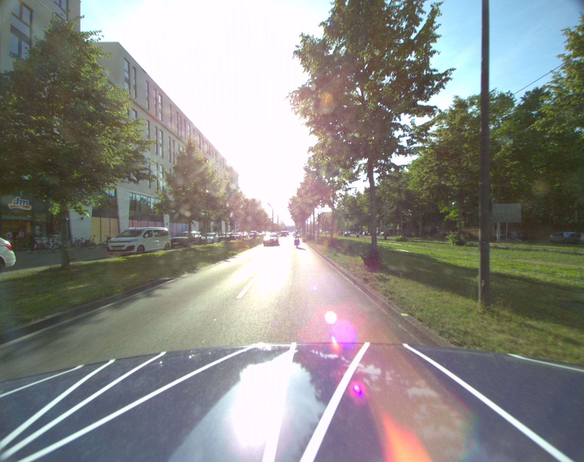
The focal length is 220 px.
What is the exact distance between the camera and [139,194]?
101ft

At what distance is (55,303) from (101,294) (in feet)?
2.75

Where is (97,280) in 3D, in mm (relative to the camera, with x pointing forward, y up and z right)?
(7763, -1759, -6933)

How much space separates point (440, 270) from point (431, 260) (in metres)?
2.90

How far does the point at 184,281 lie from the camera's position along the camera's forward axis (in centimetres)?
797

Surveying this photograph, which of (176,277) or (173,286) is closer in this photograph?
(173,286)

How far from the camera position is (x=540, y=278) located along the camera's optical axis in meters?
6.60

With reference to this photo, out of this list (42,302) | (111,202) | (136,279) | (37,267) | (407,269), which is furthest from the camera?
(37,267)

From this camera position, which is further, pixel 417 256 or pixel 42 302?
pixel 417 256

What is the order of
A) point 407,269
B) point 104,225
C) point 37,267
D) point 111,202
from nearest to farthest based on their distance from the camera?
point 407,269 → point 111,202 → point 37,267 → point 104,225

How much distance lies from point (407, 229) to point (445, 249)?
64.3 meters

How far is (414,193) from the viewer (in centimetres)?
2756

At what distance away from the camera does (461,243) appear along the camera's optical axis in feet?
58.8

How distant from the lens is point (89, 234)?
23319mm

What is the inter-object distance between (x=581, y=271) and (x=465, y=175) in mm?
10417

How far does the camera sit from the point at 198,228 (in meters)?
50.0

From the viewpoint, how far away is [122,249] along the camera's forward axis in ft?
46.1

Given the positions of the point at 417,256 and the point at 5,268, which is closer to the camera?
the point at 5,268

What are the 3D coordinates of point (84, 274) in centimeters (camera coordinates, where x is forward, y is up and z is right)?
(839, -166, -796)

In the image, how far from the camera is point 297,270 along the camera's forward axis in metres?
9.55

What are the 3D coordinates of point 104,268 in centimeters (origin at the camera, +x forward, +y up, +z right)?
(968, -167, -830)

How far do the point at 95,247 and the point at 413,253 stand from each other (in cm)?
2693

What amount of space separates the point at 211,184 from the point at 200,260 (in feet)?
24.3
